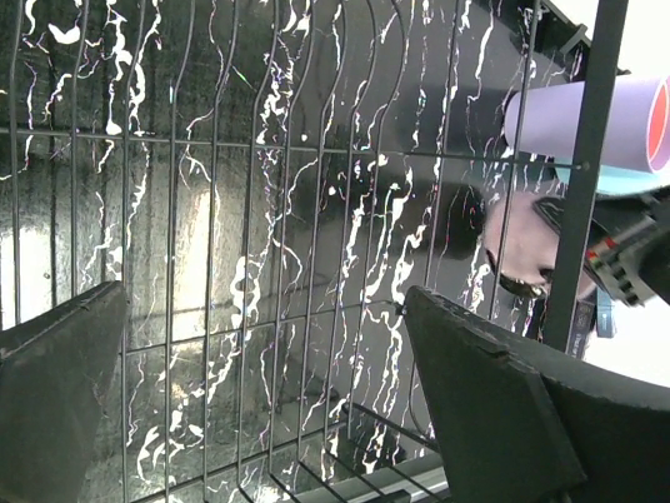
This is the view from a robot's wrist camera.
* **sideways move to the mauve cup:** 11.7 inches to the right
* **gripper advance to level with the mauve cup:** 9.1 inches
